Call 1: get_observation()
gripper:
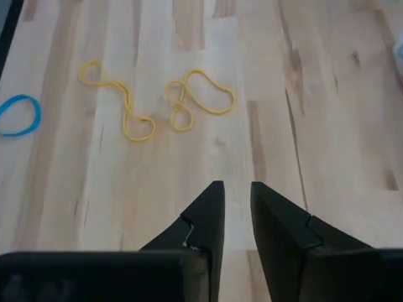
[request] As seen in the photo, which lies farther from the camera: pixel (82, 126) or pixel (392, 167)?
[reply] pixel (82, 126)
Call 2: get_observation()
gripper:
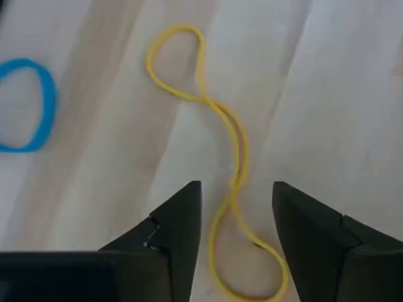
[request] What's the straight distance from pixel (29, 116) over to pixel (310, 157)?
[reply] 6.1 inches
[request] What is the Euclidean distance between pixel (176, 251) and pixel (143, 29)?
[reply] 5.1 inches
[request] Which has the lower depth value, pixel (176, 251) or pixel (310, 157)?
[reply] pixel (176, 251)
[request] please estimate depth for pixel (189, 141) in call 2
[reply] 5.4 inches
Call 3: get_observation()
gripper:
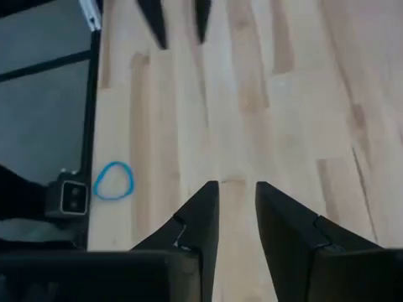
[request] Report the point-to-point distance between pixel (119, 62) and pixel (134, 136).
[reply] 5.7 inches
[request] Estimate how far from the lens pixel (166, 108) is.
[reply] 16.2 inches
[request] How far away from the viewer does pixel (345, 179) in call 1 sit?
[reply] 9.9 inches
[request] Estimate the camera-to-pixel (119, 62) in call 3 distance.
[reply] 18.4 inches
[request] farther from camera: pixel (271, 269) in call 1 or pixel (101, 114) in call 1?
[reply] pixel (101, 114) in call 1
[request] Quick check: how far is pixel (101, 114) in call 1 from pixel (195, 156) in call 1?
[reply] 5.0 inches
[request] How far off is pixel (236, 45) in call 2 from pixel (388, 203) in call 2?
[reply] 4.0 inches
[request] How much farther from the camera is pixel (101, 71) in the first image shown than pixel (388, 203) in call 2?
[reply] 9.4 inches
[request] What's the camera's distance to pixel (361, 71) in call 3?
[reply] 13.4 inches
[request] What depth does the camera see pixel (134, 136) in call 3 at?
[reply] 16.3 inches
